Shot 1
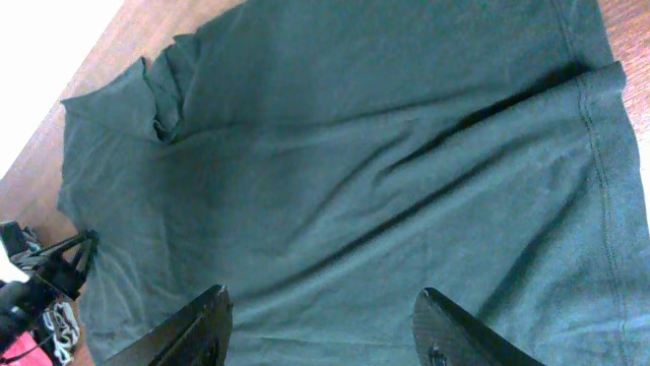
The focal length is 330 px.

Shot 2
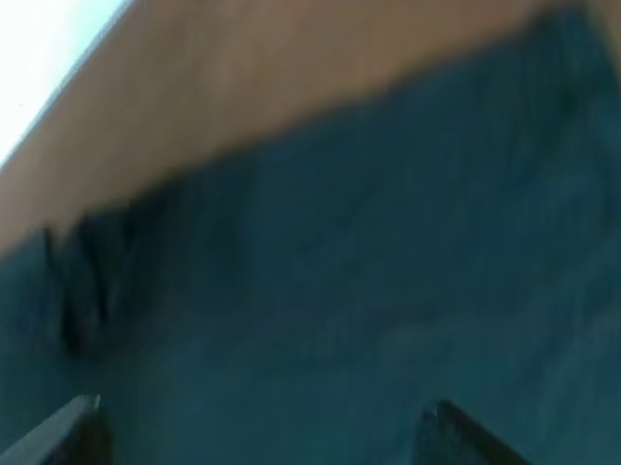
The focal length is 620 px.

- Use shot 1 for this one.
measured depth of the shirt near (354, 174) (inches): 12.8
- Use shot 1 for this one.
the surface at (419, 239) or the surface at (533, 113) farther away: surface at (419, 239)
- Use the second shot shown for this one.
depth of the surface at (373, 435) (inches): 15.9
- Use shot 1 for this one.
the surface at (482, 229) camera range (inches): 10.7
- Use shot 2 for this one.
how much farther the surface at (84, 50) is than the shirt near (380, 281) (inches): 5.9
